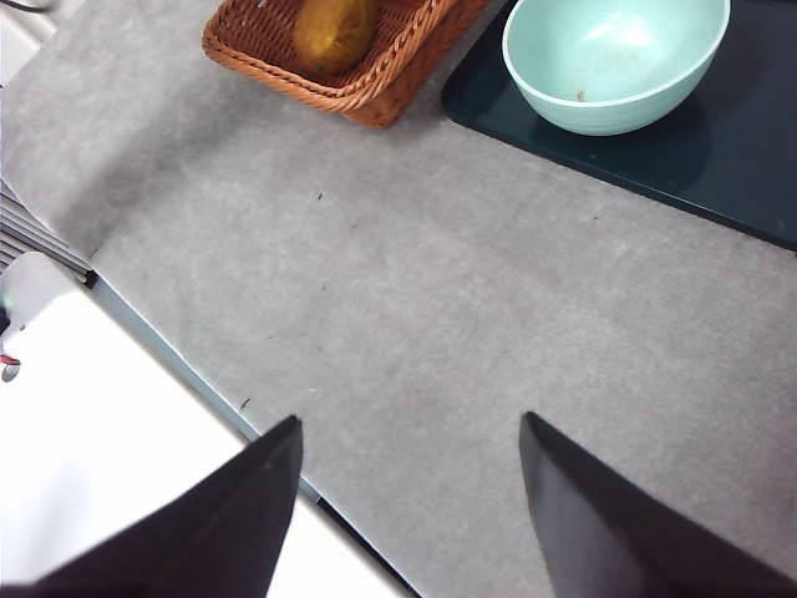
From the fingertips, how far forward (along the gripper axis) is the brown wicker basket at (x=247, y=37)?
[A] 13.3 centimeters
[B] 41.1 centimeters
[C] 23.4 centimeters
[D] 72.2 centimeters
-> B
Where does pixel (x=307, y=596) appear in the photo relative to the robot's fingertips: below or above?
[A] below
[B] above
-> A
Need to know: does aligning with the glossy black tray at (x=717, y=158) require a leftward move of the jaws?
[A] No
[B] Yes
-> A
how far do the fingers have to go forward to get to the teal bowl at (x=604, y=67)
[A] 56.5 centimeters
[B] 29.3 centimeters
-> B
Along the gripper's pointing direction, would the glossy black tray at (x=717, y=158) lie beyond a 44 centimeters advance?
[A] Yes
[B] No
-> B
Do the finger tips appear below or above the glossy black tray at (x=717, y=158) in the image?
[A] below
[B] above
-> A
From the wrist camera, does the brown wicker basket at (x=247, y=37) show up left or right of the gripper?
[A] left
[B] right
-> A
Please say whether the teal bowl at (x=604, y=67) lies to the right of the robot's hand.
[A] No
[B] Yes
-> B
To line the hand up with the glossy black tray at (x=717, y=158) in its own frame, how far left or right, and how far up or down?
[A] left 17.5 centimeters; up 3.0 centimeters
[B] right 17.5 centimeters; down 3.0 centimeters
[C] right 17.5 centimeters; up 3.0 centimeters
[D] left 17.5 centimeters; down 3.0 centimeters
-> C
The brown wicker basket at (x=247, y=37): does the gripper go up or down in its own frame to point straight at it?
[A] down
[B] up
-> B
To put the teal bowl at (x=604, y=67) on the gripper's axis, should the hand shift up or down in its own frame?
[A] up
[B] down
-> A
